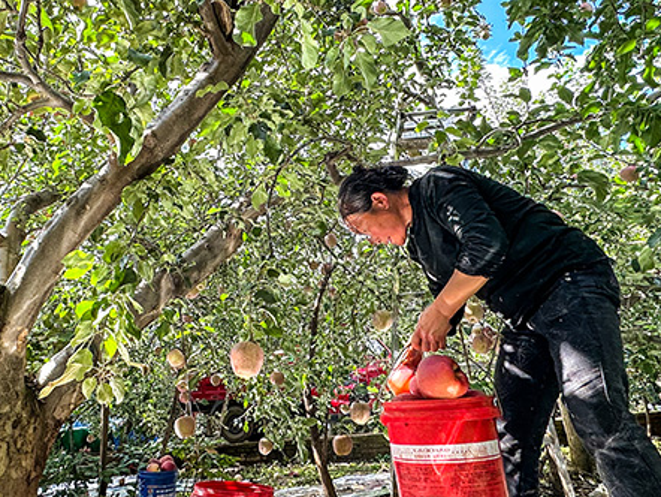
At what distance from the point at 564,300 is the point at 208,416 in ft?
22.8

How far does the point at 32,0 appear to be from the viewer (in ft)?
6.55

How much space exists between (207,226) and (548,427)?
1989 mm

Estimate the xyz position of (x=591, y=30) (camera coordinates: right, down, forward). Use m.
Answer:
(1.05, -0.90, 2.26)

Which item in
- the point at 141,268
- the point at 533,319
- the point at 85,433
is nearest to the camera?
the point at 141,268

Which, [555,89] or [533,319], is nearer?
[533,319]

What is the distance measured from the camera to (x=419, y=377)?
1965mm

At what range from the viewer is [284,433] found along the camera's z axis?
4931 mm

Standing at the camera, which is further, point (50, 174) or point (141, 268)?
point (50, 174)

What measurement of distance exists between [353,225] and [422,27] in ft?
4.43

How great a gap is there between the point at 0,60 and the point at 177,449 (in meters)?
5.71

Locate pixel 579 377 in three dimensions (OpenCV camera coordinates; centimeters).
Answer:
(77, 40, 185)

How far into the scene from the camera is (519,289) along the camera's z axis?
206 centimetres

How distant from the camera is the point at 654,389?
9.19m

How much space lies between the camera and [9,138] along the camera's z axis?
9.90ft

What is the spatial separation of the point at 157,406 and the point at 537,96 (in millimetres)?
5406

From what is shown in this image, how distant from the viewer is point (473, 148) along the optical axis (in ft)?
8.65

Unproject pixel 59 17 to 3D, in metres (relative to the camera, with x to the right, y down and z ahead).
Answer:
(-1.37, -1.16, 2.46)

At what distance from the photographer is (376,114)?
3.16 meters

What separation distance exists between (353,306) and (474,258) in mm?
2153

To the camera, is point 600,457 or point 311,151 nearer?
point 600,457

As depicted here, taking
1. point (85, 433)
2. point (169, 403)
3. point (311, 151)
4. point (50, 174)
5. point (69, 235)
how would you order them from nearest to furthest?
1. point (69, 235)
2. point (311, 151)
3. point (50, 174)
4. point (169, 403)
5. point (85, 433)

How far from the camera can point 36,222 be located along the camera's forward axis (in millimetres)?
3823
